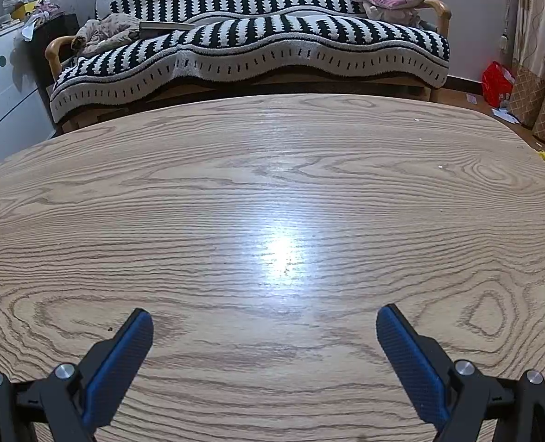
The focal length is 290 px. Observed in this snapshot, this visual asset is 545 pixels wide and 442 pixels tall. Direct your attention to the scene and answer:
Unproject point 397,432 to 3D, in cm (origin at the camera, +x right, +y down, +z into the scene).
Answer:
(7.7, 12.7, 12.5)

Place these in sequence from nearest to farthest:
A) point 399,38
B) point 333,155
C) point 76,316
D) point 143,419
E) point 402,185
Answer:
point 143,419 < point 76,316 < point 402,185 < point 333,155 < point 399,38

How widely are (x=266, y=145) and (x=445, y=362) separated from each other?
297 millimetres

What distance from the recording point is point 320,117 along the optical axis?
371 mm

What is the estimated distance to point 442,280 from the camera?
19.5 centimetres

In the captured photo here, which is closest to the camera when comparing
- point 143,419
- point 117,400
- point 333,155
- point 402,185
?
point 117,400

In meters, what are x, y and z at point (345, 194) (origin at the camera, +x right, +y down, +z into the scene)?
(0.069, -0.025, 0.265)

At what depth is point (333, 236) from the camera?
231 millimetres

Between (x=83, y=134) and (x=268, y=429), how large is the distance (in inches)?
20.53

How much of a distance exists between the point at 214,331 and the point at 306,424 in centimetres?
8.7

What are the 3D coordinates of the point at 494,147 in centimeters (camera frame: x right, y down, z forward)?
(34.2, -11.8, 33.1)

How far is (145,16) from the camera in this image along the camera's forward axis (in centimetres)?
104.9

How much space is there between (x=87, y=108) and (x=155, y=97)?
0.971 ft

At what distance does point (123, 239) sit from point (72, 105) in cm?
101.4

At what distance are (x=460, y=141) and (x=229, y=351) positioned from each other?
1.298 feet

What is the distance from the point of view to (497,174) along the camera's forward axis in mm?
287

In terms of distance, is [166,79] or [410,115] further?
[166,79]

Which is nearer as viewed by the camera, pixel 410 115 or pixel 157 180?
pixel 157 180

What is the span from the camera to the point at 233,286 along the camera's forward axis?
204mm

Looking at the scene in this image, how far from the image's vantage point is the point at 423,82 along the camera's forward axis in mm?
908

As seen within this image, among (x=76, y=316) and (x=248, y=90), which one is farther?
(x=248, y=90)

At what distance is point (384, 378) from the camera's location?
15.1 cm

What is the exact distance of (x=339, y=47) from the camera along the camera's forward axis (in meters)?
0.823
